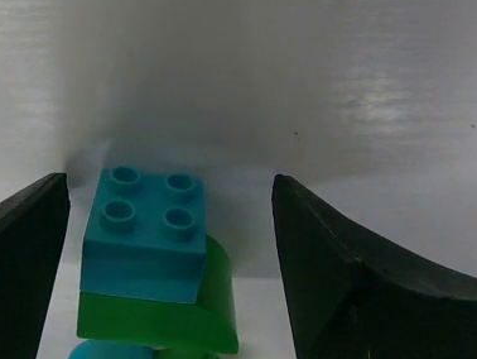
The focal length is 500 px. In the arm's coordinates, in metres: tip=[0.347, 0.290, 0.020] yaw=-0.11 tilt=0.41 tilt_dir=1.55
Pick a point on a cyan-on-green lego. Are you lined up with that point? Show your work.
Cyan-on-green lego: at (148, 261)
Where the gripper would land: (168, 187)
Error right in the image ≈ -0.003 m
Error up in the image ≈ -0.003 m
Image right, in the arm's axes = (cos(yaw), sin(yaw)) = (cos(-0.11), sin(-0.11)) = (0.994, -0.110)
Image up, in the arm's axes = (-sin(yaw), cos(yaw)) = (0.110, 0.994)
Move = error right × image right + error up × image up = -0.003 × (0.994, -0.110) + (-0.003) × (0.110, 0.994) = (-0.003, -0.003) m
Goal = tip + move = (0.347, 0.290) + (-0.003, -0.003) = (0.344, 0.287) m
Distance to move = √((-0.003)² + (-0.003)²) = 0.004 m
Lined up (within 0.02 m)? 0.004 < 0.02, so yes
